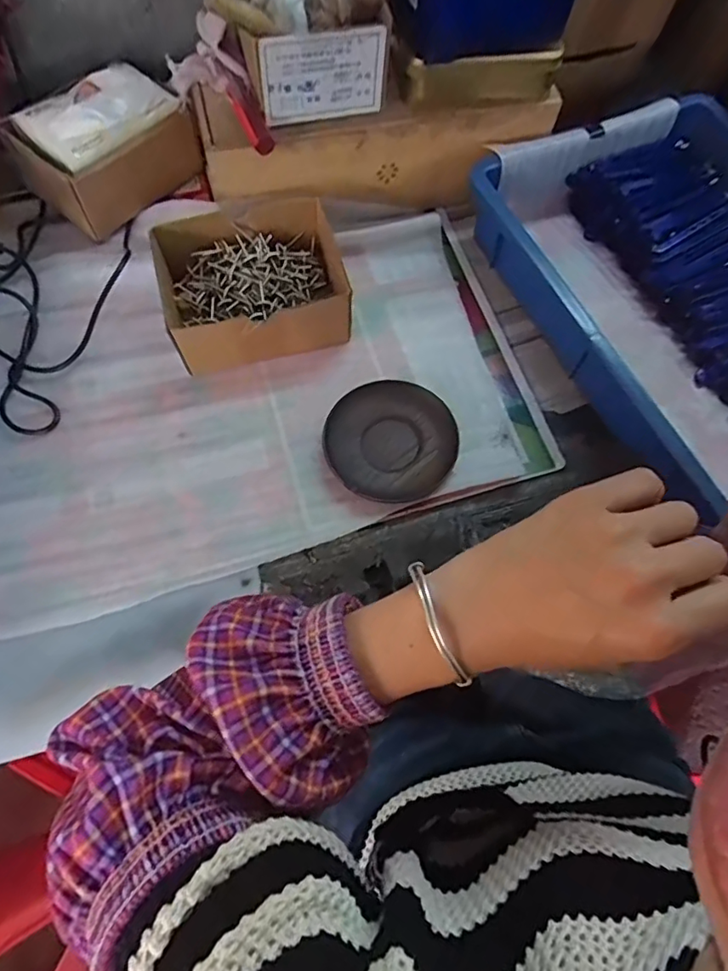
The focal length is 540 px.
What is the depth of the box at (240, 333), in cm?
50.7
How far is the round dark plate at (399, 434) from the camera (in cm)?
48.2
